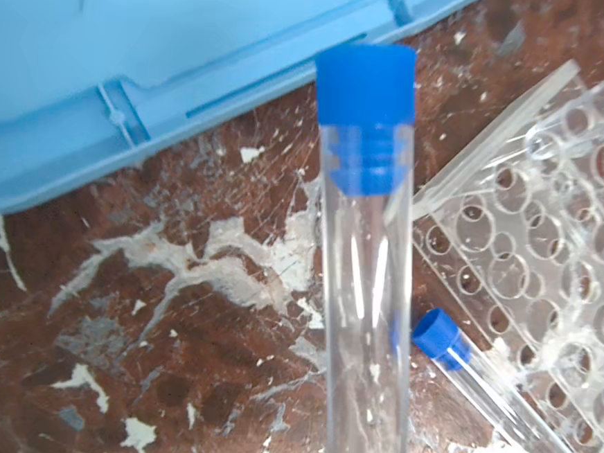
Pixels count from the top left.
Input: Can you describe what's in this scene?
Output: Two clear tubes with blue caps lie on a worn reddish-brown surface, one larger and one smaller. A clear plastic plate full of round wells is on the right, and part of a light blue plastic item is at the top left. The surface is scratched and has patches of white and grey.
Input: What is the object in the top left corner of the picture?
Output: A light blue plastic item, perhaps a box or tray
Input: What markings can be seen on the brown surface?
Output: It has scratches and irregular white and grey patches.
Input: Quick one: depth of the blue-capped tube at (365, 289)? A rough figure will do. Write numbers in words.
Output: eight centimetres
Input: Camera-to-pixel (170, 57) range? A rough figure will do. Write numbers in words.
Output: seventeen centimetres
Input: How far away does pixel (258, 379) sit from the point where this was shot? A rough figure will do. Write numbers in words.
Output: sixteen centimetres
